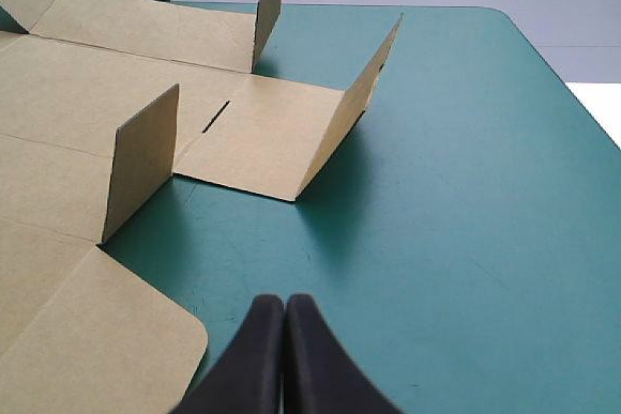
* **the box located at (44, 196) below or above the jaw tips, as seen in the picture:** Above
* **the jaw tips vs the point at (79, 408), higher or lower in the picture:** Higher
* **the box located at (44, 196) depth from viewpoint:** 39.8 cm
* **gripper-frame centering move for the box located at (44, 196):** Left by 17.6 cm; down by 6.9 cm
